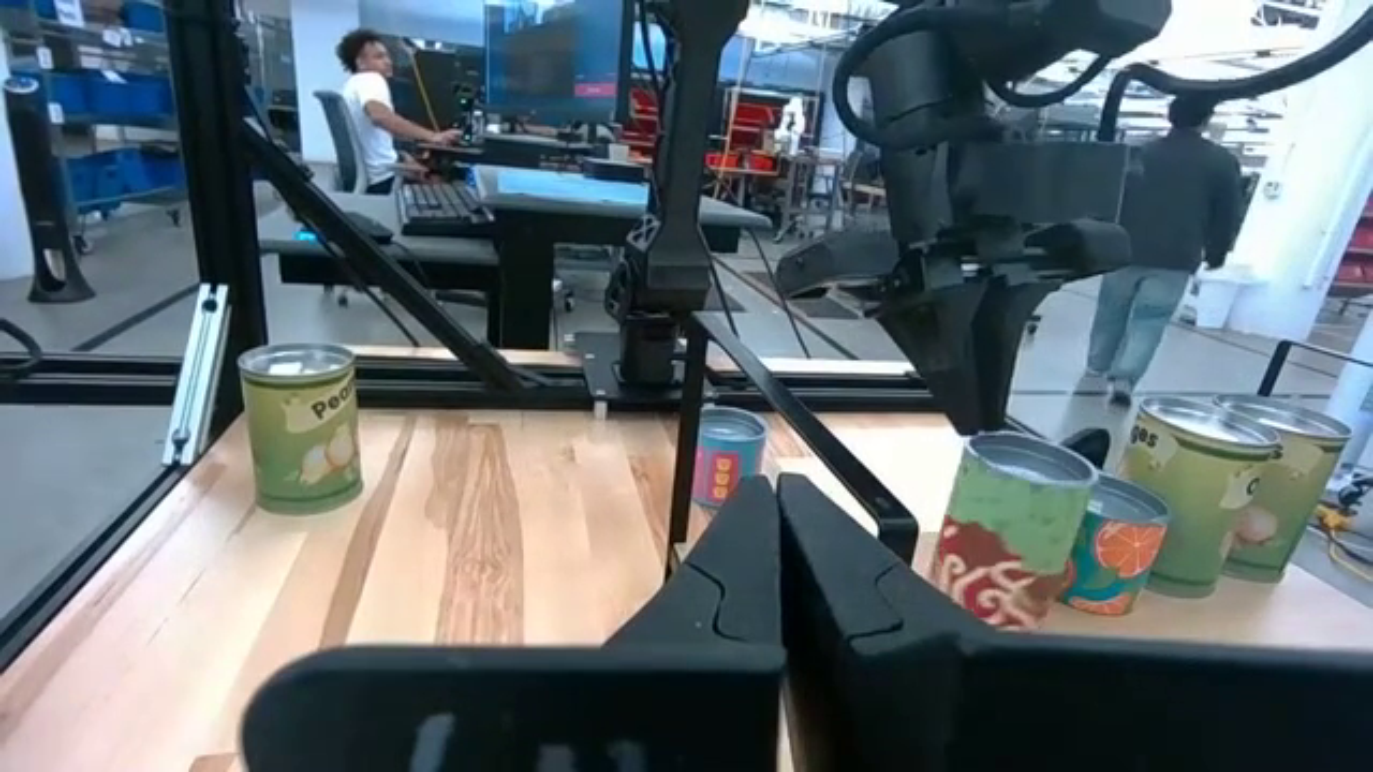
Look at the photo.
Which one is less deep in the scene, the blue can at [732, 440] or the yellow-green can at [297, 376]? yellow-green can
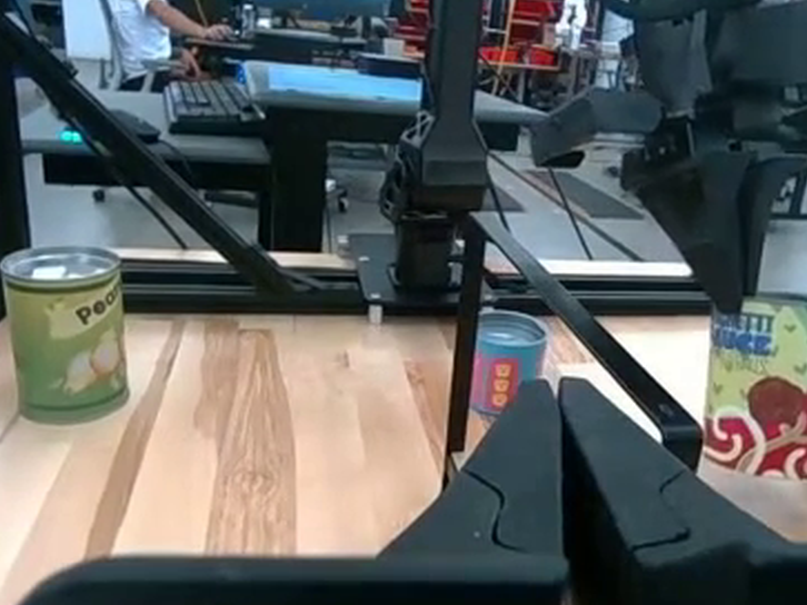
Which one is less deep in the scene, the blue can at [512, 343] or the yellow-green can at [61, 283]? yellow-green can
